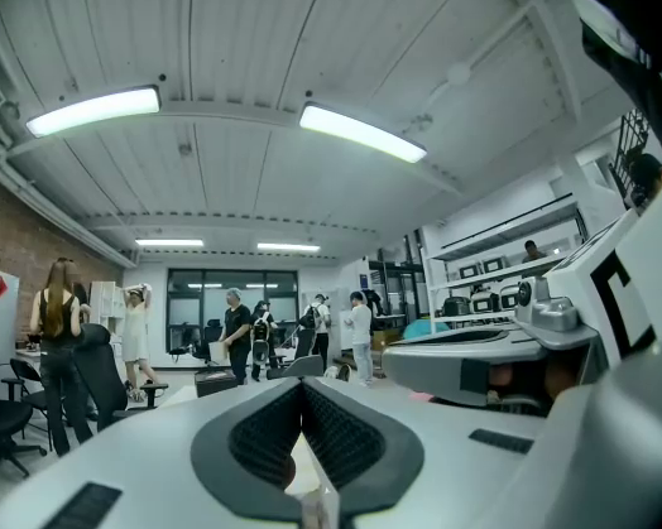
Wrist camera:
1. what depth is point (188, 222) at
Use a full sentence.
In this image, the depth of point (188, 222) is roughly 2.54 m.
2. Please compare point (187, 184) and point (246, 236) and say which is nearer to the camera. Use a full sentence.
When point (187, 184) and point (246, 236) are compared by distance to the camera, the closer is point (187, 184).
3. Work out how far point (389, 178) is from point (287, 292). Use a full sentence.
The 3D distance between point (389, 178) and point (287, 292) comes to 3.83 m.
4. Camera distance of point (389, 178)? Use a full sentence.
The camera sees point (389, 178) at a depth of 2.58 m.
5. What is the distance between the camera and point (465, 268)? Use a full sentence.
In this image, the depth of point (465, 268) is roughly 2.30 m.
6. So how far away from us is point (370, 124) in this picture? Use a full sentence.
The estimated depth of point (370, 124) from the camera is 1.35 m.
